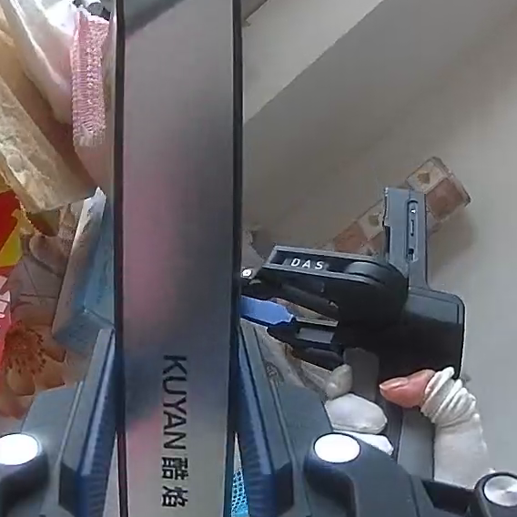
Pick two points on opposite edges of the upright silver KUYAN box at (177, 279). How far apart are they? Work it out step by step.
Physical size ~ 2.4 cm
Endpoints: (114, 279), (239, 279)
Size in the image = 239 - 114 = 125 px
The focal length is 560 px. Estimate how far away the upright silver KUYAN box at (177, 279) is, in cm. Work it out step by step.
Depth = focal length * physical size / size in the image = 560 * 2.4 / 125 = 10.8 cm
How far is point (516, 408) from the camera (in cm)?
144.8
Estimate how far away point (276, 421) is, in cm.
9.1
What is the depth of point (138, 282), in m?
0.105
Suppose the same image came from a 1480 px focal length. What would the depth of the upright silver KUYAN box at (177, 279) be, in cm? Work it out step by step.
Depth = focal length * physical size / size in the image = 1480 * 2.4 / 125 = 28.4 cm
